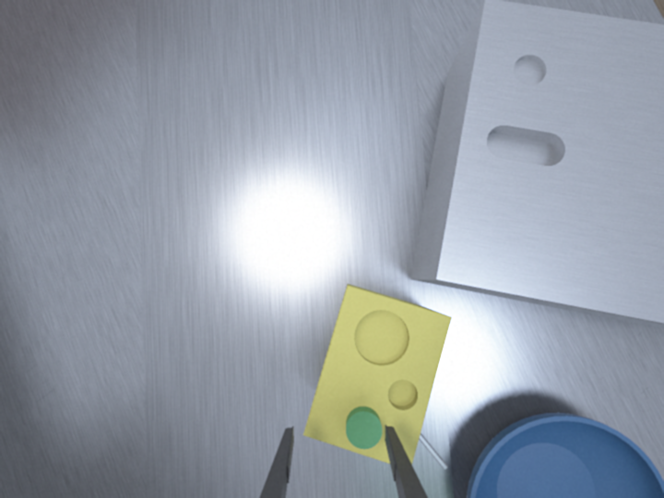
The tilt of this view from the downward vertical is 5 degrees.
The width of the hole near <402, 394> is 15 mm.
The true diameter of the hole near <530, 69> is 17 mm.
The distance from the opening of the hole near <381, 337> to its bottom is 5 mm.
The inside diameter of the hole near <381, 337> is 27 mm.
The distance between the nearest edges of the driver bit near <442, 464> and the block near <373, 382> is 13 mm.
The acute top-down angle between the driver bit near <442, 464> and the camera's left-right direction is 50 degrees.
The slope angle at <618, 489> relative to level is 32 degrees.
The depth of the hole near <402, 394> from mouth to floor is 6 mm.
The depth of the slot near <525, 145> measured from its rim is 10 mm.
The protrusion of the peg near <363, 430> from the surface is 8 mm.
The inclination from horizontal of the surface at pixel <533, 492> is 0 degrees.
